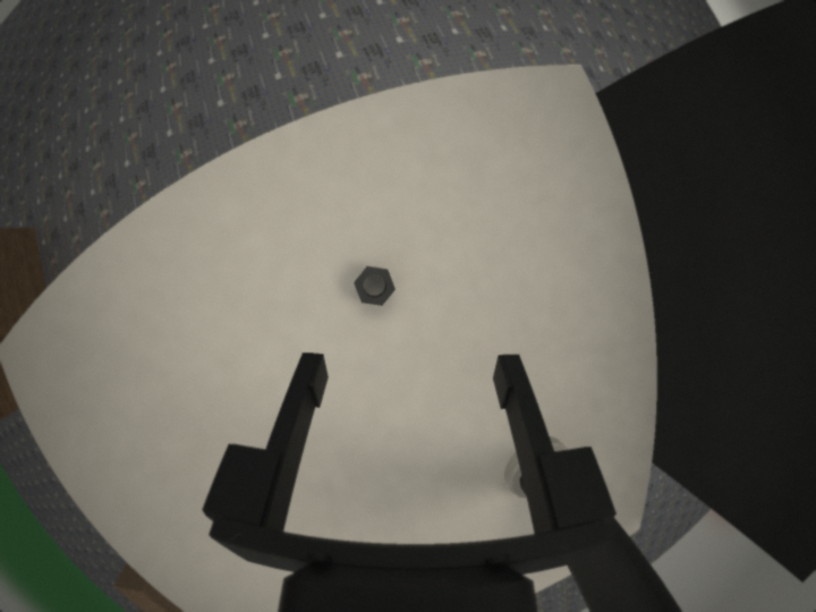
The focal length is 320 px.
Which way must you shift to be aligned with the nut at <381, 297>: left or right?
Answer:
I'm going with left.
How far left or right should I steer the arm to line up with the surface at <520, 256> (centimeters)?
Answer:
Estimate: 11.1 centimeters right.
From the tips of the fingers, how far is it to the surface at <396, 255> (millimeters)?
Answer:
That's about 190 millimeters.
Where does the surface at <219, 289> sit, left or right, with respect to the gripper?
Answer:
The answer is left.
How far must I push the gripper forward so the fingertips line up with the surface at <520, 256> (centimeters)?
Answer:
Close to 20.4 centimeters.
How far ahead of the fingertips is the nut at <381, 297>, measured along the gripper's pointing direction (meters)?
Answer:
I'd say 0.155 meters.
